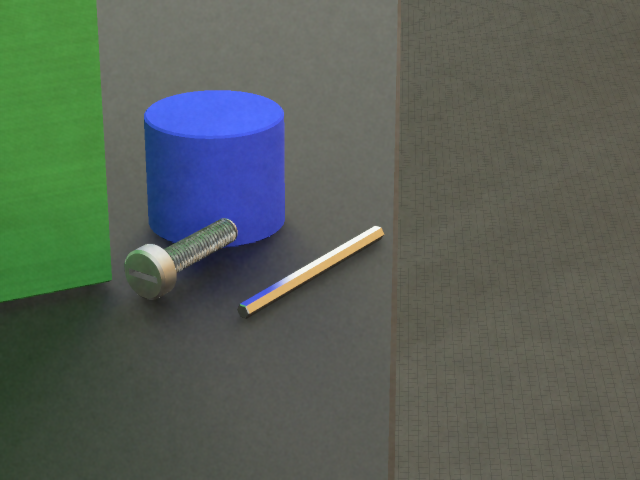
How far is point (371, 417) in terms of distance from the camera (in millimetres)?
501

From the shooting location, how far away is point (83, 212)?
0.570m

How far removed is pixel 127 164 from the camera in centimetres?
69.7

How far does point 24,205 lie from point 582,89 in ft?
9.445

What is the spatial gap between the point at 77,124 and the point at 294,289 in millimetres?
97

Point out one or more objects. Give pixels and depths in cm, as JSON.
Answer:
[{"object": "bolt", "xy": [163, 265], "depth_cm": 56.8}]

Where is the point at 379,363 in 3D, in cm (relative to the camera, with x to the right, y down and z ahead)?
(2.0, 4.1, 53.3)

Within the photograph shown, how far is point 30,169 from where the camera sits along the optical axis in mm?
555

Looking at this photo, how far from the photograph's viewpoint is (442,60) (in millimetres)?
3526

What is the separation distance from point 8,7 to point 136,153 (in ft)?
0.606

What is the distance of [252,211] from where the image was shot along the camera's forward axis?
0.615 m

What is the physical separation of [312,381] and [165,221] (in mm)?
124

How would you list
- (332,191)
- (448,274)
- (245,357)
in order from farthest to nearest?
(448,274) > (332,191) > (245,357)

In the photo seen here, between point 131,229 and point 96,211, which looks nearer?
point 96,211

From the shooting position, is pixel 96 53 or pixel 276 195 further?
pixel 276 195

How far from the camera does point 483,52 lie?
11.744ft

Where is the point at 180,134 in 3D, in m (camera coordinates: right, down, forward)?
(-0.052, -0.039, 0.601)

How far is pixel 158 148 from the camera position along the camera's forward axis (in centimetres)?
60.9
